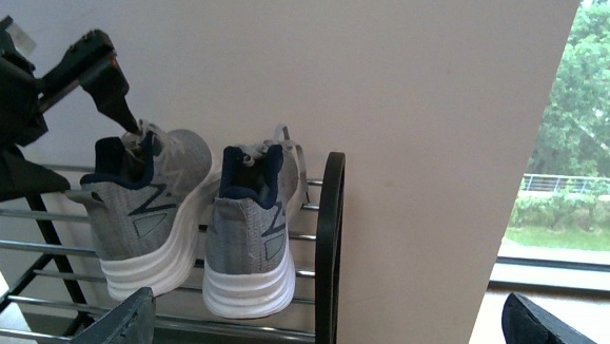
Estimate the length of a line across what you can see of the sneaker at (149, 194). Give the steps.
Actual span ≈ 14.0 cm
Endpoints: (124, 136), (185, 279)
Span in pixels = sqrt((185 - 124)^2 + (279 - 136)^2) = 155 px
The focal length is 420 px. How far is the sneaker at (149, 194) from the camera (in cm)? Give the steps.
Depth = focal length * actual span / span in pixels = 420 * 14.0 / 155 = 37.9 cm
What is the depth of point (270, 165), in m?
0.39
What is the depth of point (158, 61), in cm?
53.0
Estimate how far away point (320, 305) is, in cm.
42.6
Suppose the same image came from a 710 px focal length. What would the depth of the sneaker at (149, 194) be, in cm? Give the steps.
Depth = focal length * actual span / span in pixels = 710 * 14.0 / 155 = 64.1 cm
